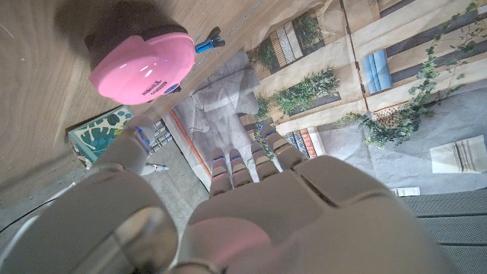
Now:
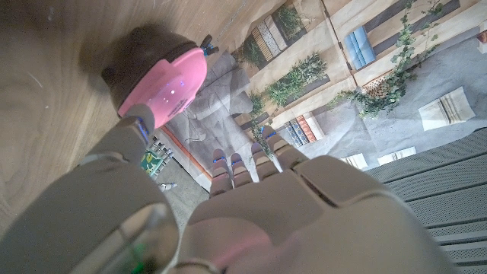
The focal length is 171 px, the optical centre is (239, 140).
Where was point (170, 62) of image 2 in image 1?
[145, 40]
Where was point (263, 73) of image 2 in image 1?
[274, 78]
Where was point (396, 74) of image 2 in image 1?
[411, 107]
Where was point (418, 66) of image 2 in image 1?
[437, 103]
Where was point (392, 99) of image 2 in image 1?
[403, 132]
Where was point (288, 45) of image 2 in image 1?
[303, 54]
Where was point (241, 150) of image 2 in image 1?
[242, 150]
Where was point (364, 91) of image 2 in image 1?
[374, 118]
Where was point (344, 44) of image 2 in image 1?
[361, 65]
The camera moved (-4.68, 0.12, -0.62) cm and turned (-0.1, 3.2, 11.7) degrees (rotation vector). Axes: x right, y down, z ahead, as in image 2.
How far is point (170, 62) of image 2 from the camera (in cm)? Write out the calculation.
In image 1: (145, 40)
Lens distortion: small, but non-square pixels can throw off triangulation
Depth by eye ~ 15.8 cm
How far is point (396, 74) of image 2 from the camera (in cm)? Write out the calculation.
In image 1: (411, 107)
Lens distortion: small, but non-square pixels can throw off triangulation
Depth by eye ~ 60.0 cm
